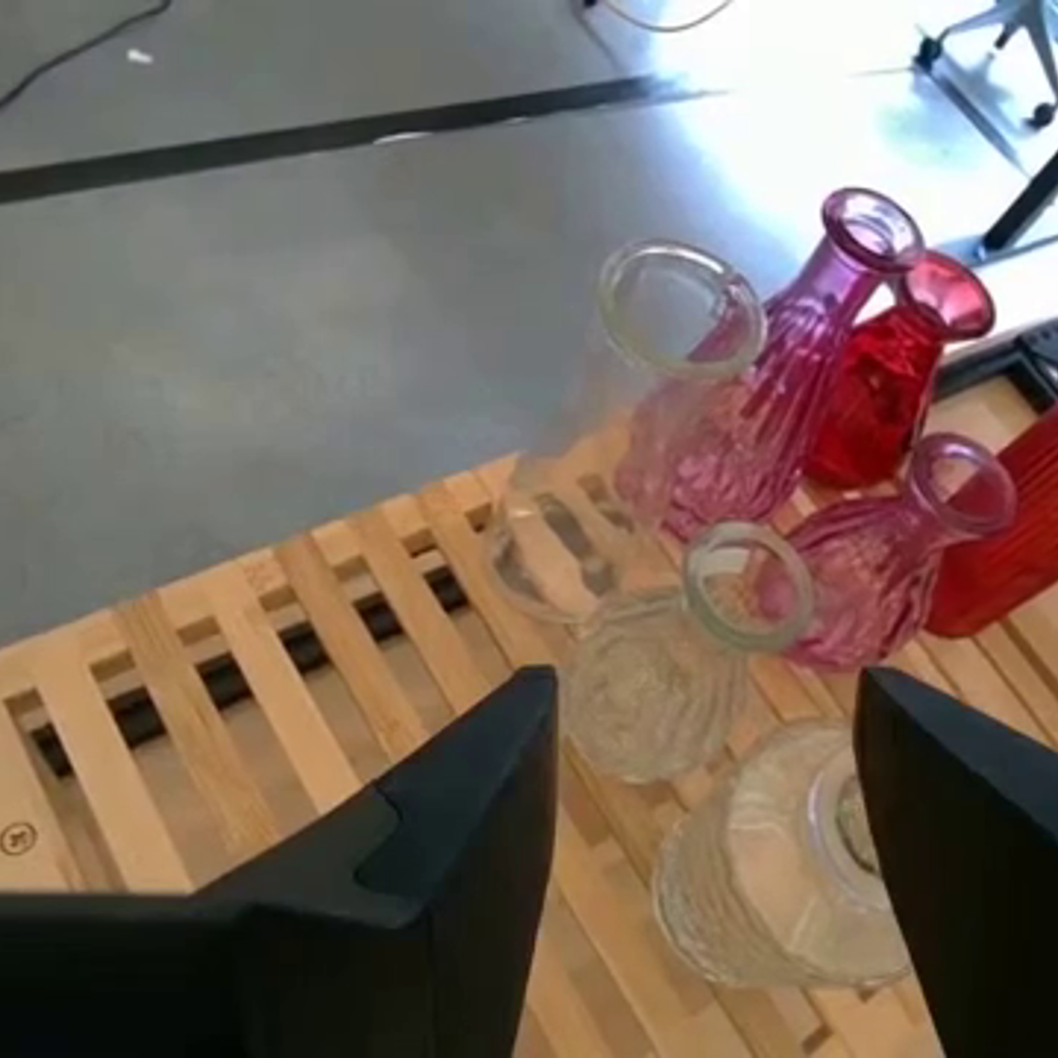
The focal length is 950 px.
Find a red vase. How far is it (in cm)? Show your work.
Pixel: (880, 398)
Opposite edges: (821, 481), (963, 268)
Size in pixels = sqrt((963 - 821)^2 + (481 - 268)^2) = 256 px
Physical size: about 10.9 cm
Depth = focal length * physical size / size in pixels = 950 * 10.9 / 256 = 40.4 cm
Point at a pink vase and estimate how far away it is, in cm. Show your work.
Pixel: (874, 542)
Opposite edges: (851, 501), (927, 606)
Size in pixels = sqrt((927 - 851)^2 + (606 - 501)^2) = 130 px
Physical size: about 4.8 cm
Depth = focal length * physical size / size in pixels = 950 * 4.8 / 130 = 35.1 cm
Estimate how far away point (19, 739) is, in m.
0.276
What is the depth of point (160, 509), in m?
1.421
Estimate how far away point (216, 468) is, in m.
1.487
